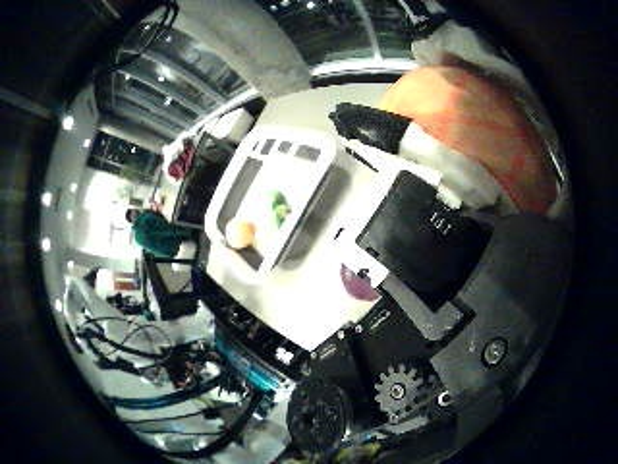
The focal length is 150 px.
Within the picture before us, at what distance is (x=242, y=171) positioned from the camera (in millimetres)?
440

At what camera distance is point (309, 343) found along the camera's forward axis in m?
0.337

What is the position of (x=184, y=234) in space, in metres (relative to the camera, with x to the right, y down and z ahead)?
(-1.655, 0.081, 1.590)

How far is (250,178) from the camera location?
0.472 meters

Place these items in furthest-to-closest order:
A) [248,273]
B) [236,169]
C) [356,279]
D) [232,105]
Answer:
1. [232,105]
2. [236,169]
3. [248,273]
4. [356,279]

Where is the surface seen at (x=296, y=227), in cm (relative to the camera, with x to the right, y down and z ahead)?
(-2.6, -0.4, 35.3)

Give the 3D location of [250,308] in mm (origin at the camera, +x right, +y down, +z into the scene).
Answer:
(-197, 276, 445)

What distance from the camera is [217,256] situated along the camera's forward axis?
0.567 meters

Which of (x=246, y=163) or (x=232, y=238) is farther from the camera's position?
(x=246, y=163)

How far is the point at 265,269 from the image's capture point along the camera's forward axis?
287 millimetres

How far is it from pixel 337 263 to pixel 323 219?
0.393 ft

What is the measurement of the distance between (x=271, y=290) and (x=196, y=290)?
1.366 m

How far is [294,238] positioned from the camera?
0.377 m

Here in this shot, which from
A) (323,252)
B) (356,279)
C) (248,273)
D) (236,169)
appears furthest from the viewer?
(236,169)

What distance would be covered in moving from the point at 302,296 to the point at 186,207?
2.875 meters

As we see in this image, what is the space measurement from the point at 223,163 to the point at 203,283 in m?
1.668

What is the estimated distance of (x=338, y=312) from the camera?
12.72 inches

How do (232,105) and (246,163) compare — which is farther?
(232,105)

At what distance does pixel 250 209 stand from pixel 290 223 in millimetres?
262

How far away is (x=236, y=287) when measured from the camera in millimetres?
486

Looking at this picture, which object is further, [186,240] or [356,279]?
[186,240]

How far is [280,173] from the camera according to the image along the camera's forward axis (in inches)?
16.79

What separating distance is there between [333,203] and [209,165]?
8.671 ft
